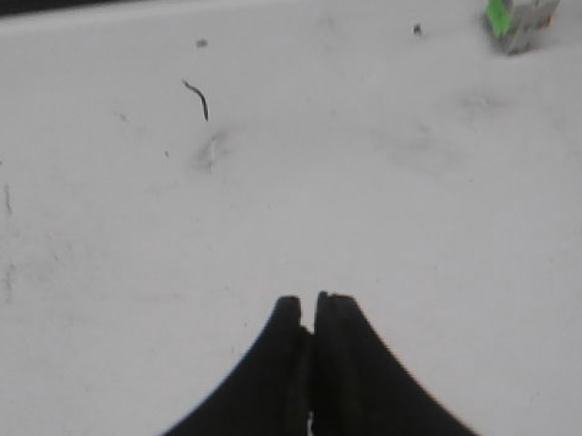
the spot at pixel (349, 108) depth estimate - 382 millimeters.
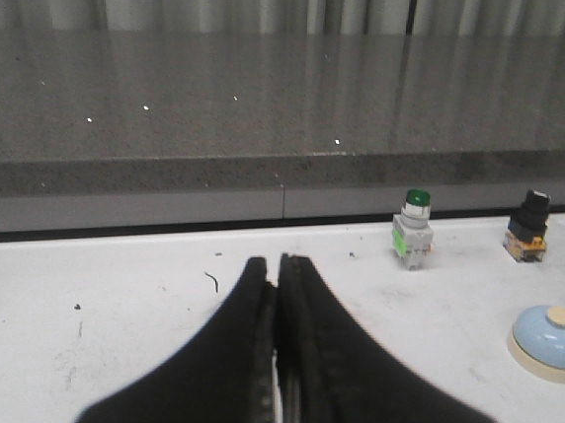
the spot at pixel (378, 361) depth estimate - 76 millimeters.
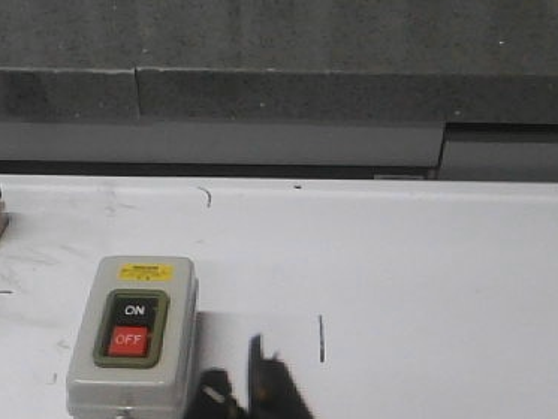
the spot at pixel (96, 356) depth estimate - 355 millimeters.
